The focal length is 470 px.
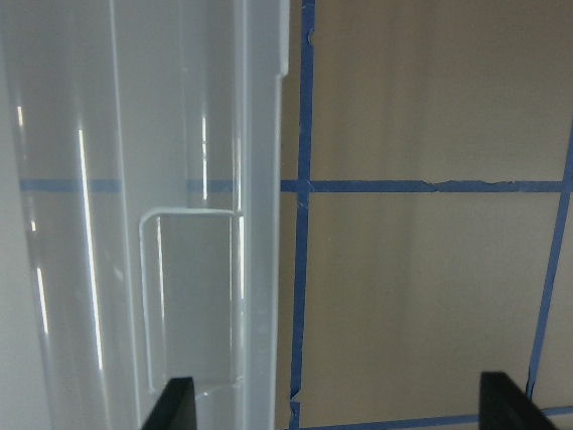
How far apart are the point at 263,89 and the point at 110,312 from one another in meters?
0.221

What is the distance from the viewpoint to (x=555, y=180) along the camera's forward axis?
1.345 feet

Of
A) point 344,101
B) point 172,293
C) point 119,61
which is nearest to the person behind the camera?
point 119,61

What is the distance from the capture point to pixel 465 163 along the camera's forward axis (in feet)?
1.298

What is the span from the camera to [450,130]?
1.268 feet

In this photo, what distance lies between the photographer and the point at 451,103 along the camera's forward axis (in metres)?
0.381

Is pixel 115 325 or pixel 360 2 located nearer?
pixel 360 2

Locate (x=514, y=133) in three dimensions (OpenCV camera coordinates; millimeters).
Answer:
(194, -70, 394)

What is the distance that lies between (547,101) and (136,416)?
45.0cm

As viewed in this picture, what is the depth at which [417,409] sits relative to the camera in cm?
45.5

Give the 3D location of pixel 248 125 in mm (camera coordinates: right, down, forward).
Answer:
(-30, -70, 367)

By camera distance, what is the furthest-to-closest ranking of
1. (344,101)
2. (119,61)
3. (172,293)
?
(172,293), (344,101), (119,61)

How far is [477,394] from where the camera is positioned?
0.469 meters

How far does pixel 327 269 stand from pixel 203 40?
0.209 m

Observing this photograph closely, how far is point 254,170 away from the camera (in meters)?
0.376

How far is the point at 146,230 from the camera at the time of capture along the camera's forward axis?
1.240 ft

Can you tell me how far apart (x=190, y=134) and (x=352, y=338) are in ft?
0.754

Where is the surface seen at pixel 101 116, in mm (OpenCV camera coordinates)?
(-137, -73, 352)

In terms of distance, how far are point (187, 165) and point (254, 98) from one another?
74 millimetres

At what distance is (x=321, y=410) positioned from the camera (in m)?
0.442

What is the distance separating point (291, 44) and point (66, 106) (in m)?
0.172

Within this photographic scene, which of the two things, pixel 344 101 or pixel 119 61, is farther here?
pixel 344 101
